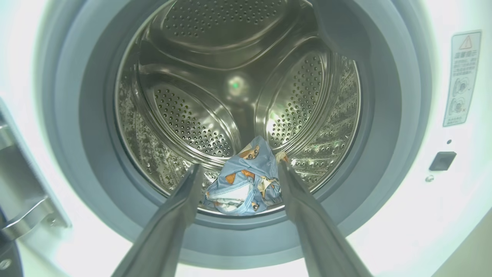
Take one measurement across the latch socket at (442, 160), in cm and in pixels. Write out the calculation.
Real size ≈ 2.3 cm
Edges: (437, 171), (448, 151)
Size in the image = √((448 - 437)² + (171 - 151)²) = 23 px
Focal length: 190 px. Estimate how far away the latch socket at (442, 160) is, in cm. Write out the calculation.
Depth = focal length · real size / size in the image = 190 · 2.3 / 23 = 19.0 cm
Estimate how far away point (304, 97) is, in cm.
47.6
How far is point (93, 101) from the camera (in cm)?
15.2
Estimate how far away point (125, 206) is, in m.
0.194
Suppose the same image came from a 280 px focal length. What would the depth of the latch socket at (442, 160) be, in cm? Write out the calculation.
Depth = focal length · real size / size in the image = 280 · 2.3 / 23 = 28.0 cm
